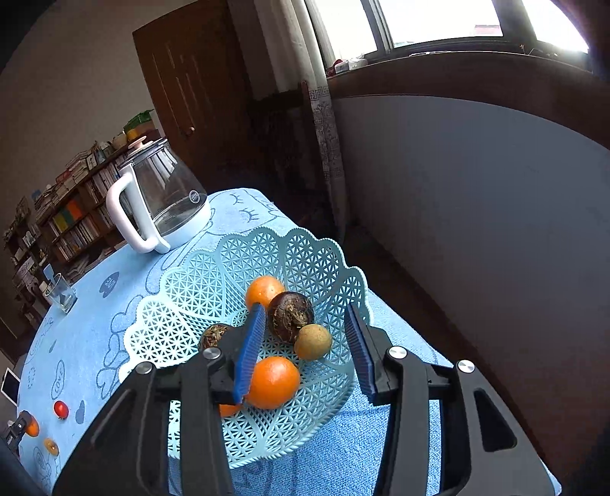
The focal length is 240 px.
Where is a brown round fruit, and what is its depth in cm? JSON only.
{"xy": [291, 310], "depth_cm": 17.3}
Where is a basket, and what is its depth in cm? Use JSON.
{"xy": [202, 292], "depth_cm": 23.7}
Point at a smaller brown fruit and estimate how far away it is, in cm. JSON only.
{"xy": [314, 342], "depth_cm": 15.1}
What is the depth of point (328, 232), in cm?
134.0
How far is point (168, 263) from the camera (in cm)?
33.9
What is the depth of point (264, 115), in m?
1.225
